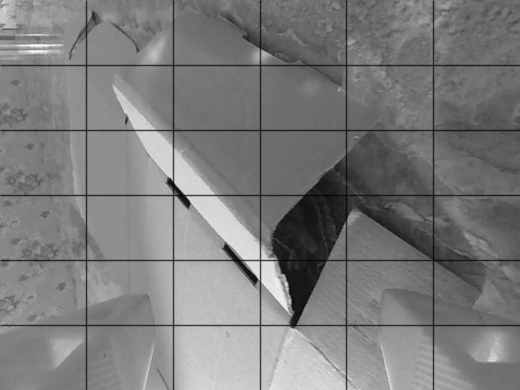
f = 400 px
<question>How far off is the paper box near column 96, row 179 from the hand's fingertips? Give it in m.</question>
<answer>The gap is 0.234 m.</answer>
